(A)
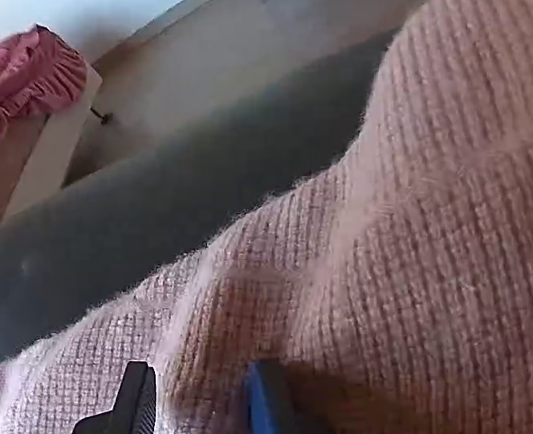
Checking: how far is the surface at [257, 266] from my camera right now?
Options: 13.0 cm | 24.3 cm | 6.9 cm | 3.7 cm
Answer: 13.0 cm
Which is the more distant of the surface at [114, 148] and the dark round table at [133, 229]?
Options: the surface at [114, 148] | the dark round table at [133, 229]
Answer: the surface at [114, 148]
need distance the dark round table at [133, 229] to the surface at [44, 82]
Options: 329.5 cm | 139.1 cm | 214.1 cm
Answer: 139.1 cm
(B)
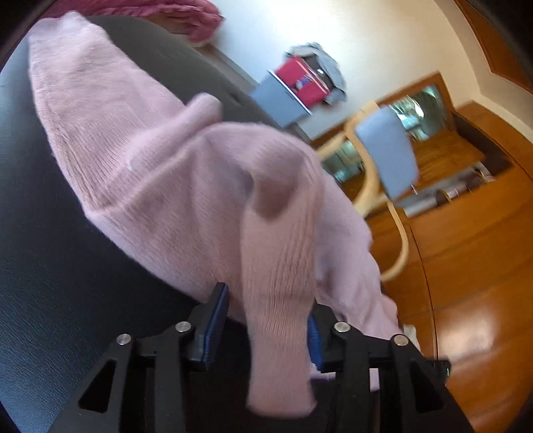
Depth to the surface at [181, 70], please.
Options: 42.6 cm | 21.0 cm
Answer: 21.0 cm
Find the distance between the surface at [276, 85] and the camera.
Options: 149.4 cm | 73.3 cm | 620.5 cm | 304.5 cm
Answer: 149.4 cm
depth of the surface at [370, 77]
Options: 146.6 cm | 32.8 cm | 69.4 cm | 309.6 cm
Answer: 146.6 cm
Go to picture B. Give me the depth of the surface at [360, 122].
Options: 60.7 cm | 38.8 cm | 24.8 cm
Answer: 60.7 cm
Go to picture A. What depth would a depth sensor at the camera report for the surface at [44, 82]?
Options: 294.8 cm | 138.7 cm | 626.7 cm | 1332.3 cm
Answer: 138.7 cm
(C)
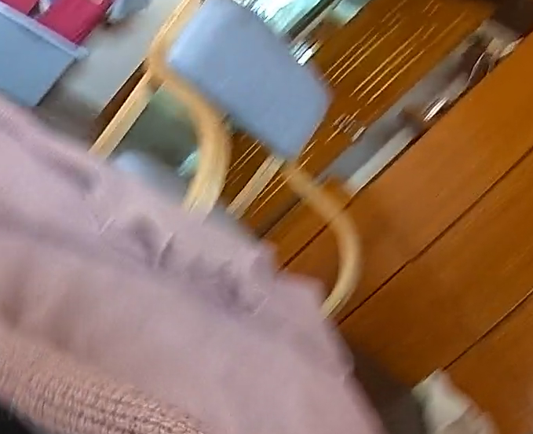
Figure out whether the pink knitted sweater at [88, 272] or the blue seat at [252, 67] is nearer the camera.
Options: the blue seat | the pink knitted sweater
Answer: the pink knitted sweater
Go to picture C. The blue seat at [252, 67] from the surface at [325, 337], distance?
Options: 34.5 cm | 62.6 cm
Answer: 62.6 cm
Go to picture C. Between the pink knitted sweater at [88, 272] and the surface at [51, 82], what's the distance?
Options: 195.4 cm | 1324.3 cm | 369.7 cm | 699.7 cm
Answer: 195.4 cm
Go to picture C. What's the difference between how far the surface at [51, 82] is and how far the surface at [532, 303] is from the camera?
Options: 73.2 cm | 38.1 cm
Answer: 73.2 cm
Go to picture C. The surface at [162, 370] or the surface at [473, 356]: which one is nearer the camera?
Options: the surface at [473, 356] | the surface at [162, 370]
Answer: the surface at [162, 370]
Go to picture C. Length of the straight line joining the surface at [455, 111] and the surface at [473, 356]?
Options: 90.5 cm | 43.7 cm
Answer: 90.5 cm
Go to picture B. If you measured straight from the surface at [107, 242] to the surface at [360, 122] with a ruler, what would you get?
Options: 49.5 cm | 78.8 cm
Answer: 78.8 cm
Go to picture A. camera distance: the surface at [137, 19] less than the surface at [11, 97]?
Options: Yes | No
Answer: No
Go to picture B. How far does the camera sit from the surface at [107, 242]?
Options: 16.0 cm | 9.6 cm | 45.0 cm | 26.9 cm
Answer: 9.6 cm
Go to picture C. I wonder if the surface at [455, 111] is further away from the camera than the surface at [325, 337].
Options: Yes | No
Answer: Yes
